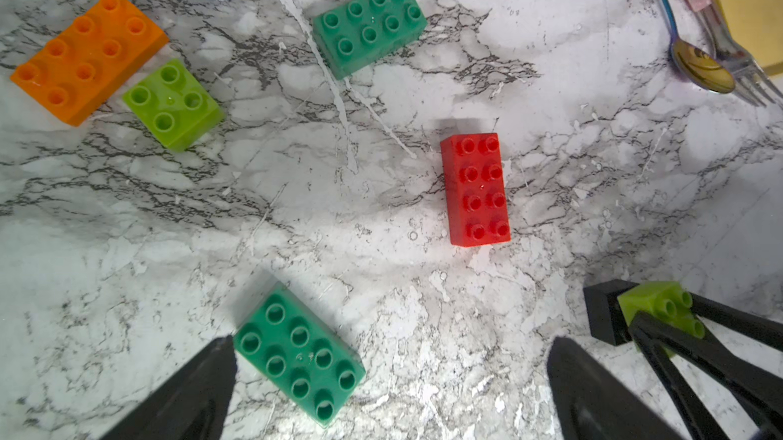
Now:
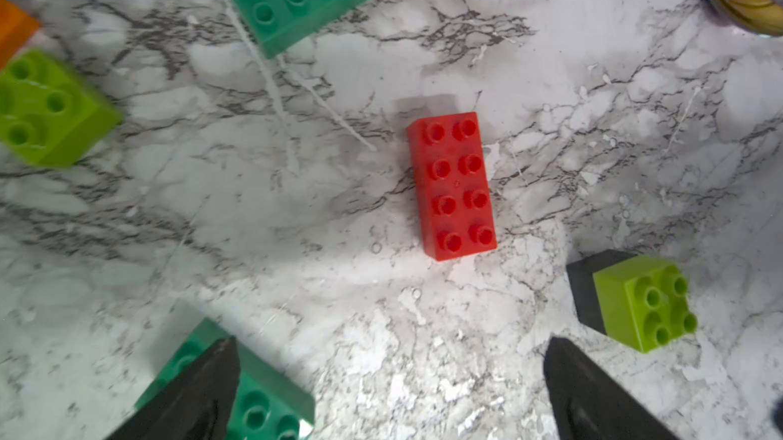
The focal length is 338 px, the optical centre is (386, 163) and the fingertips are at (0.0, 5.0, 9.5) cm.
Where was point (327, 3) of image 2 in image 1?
[390, 42]
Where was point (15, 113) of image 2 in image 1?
[161, 106]
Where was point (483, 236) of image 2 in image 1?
[500, 229]
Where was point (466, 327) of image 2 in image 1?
[481, 306]
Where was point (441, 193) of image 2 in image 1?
[469, 193]
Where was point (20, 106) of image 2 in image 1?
[165, 101]
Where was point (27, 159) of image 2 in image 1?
[163, 142]
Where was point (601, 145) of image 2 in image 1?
[589, 168]
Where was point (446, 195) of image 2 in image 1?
[473, 195]
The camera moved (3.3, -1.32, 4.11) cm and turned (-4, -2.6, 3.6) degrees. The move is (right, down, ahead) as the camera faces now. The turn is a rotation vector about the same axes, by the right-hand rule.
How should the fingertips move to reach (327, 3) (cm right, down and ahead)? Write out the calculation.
In image 1: (390, 42)
Lens distortion: small
With the camera's turn undone = (390, 42) rotated by (4, 2.6, -3.6) degrees = (397, 14)
Shift in x = 397 − 327 = 70 px
Pixels from centre = 397 − 386 = 11 px
Depth = (focal length × move right − pixels from centre × move ahead) / shift = (338 × 3.3 − 11 × 4.11) / 70 = (1115.4 − 45.21) / 70 = 1070.19 / 70 = 15.3 cm
Right of the camera ≈ -2.7 cm
Down from the camera ≈ -6.8 cm
From the fingertips = (right, down, depth) − fingertips = (-2.7, -6.8, 15.3) − (0.0, 5.0, 9.5) = (-2.7, -11.8, 5.8) cm
Would the fingertips close on that exact spot? no
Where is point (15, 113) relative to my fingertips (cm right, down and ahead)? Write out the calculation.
In image 1: (161, 106)
Lens distortion: small
With the camera's turn undone = (161, 106) rotated by (4, 2.6, -3.6) degrees = (176, 97)
Shift in x = 176 − 15 = 161 px
Pixels from centre = 176 − 386 = -210 px
Depth = (focal length × move right − pixels from centre × move ahead) / shift = (338 × 3.3 − (-210) × 4.11) / 161 = (1115.4 − (-863.1)) / 161 = 1978.5 / 161 = 12.3 cm
Right of the camera ≈ -13.6 cm
Down from the camera ≈ -1.7 cm
From the fingertips = (right, down, depth) − fingertips = (-13.6, -1.7, 12.3) − (0.0, 5.0, 9.5) = (-13.6, -6.7, 2.8) cm
Would the fingertips close on that exact spot? no
